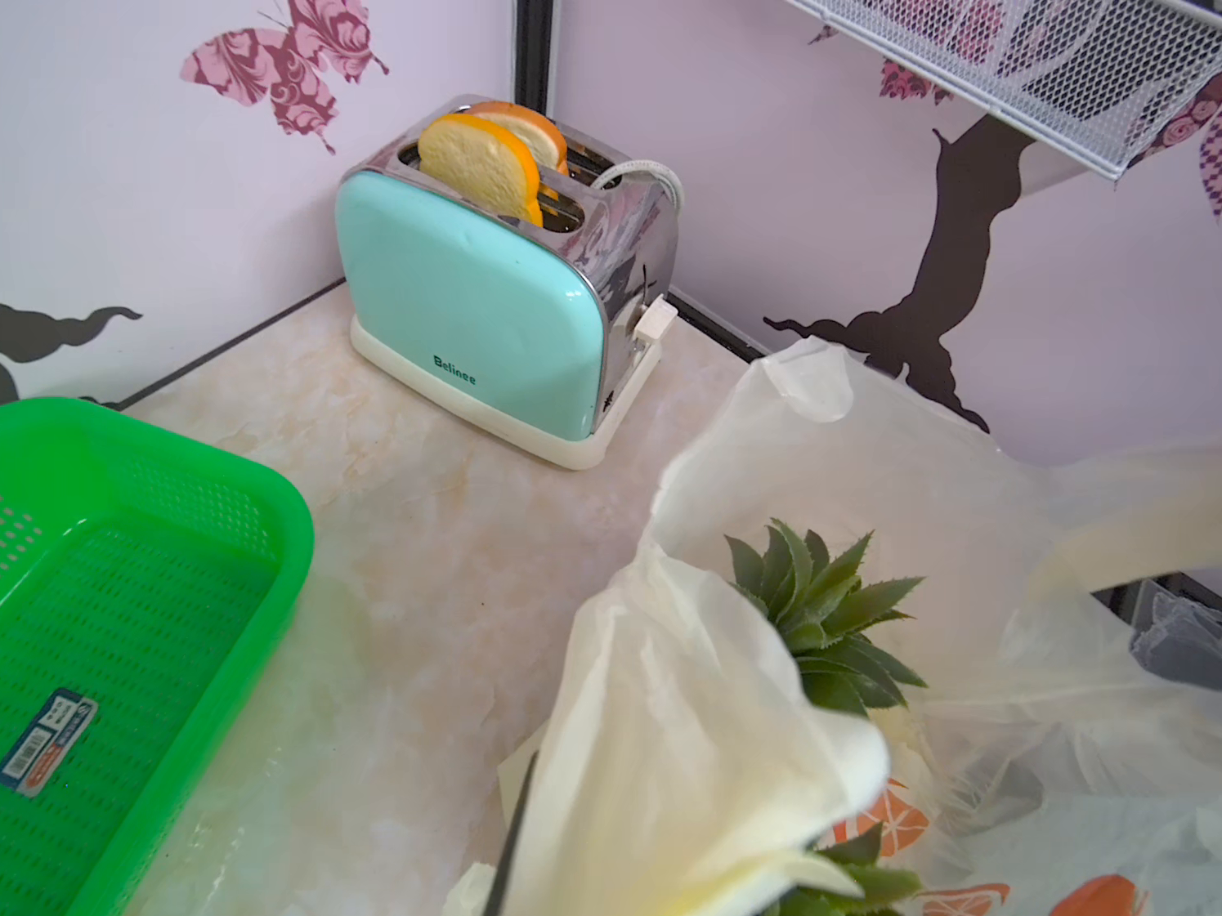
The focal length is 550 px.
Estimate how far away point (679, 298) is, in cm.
71.1
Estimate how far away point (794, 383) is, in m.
0.22
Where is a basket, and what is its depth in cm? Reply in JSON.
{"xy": [80, 560], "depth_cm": 41.6}
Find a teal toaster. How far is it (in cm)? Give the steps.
Position in the image: (516, 318)
Endpoints: (337, 201), (660, 336)
Apparent span = √((660 - 337)² + (336 - 201)²) = 350 px
Physical span ≈ 26.6 cm
Depth = focal length · physical span / apparent span = 550 · 26.6 / 350 = 41.8 cm
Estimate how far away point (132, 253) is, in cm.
46.9
